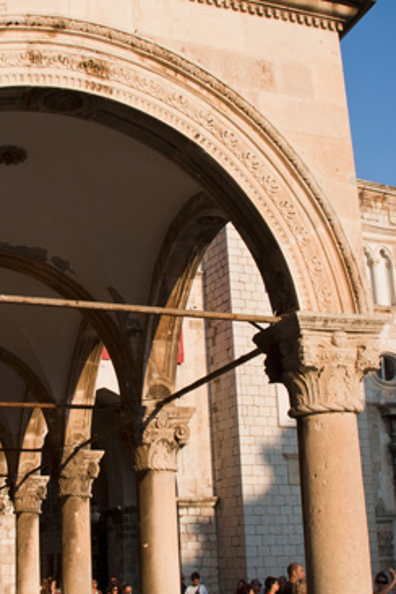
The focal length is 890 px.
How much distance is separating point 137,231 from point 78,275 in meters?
1.36

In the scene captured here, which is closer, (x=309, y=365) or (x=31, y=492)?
(x=309, y=365)

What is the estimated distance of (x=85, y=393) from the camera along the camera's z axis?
10726mm

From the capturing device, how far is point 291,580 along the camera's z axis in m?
10.6

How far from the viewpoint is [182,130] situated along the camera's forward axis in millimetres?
5703

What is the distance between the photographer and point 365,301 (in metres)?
5.78

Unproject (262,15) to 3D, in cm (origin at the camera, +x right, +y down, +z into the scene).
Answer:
(44, -198, 631)

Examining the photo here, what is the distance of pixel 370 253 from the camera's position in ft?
73.4

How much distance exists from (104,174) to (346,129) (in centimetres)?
210

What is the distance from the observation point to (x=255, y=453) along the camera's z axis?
18.3m

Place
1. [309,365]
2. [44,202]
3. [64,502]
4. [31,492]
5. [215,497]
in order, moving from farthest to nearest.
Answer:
[215,497], [31,492], [64,502], [44,202], [309,365]

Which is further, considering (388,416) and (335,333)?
(388,416)

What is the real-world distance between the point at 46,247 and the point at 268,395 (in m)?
10.8

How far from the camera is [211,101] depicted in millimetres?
5882

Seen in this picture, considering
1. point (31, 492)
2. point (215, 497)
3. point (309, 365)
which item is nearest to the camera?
point (309, 365)

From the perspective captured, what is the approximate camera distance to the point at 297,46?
251 inches

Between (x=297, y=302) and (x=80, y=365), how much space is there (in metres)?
5.28

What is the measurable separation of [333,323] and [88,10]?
2527 millimetres

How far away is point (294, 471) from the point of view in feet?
62.0

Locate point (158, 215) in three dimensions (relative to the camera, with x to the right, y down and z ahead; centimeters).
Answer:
(-35, -71, 769)

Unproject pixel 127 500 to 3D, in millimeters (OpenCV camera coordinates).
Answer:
(-1653, 4745, 20566)

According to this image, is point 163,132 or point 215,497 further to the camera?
point 215,497

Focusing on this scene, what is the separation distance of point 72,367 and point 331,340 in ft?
18.3
